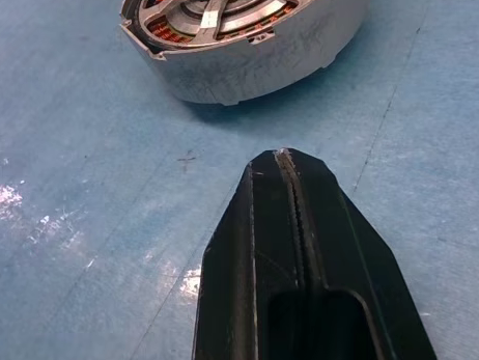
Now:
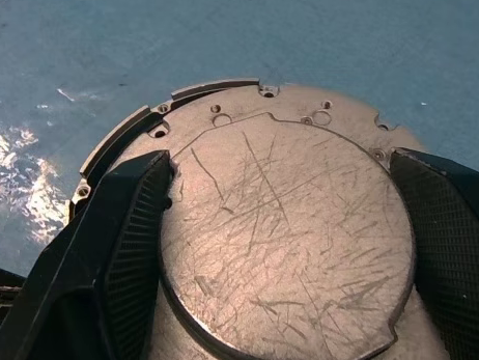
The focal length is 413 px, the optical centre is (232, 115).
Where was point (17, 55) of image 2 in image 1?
[86, 1]
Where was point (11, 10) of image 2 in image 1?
out of view
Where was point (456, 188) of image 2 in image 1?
on the gripper
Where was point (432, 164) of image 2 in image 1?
on the gripper
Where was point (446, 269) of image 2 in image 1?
on the gripper
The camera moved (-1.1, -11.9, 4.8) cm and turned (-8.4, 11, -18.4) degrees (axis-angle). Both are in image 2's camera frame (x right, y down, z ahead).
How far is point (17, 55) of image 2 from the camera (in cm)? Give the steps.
Same point in image 1: (86, 1)
Lens distortion: small
Corrected for the turn = (86, 1) rotated by (8.4, -11, 18.4) degrees = (40, -141)
Parallax in y = -141 - 55 = -196 px
Pixels from centre = -141 - 115 = -256 px
Depth = (focal length × move down - pixels from centre × move ahead) / parallax = (413 × (-11.9) - (-256) × 4.8) / (-196) = (-4914.7 - (-1228.8)) / (-196) = -3685.9 / (-196) = 18.8 cm
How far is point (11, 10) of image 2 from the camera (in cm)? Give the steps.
Same point in image 1: out of view, so can't triangulate
Estimated depth ≈ 20.4 cm
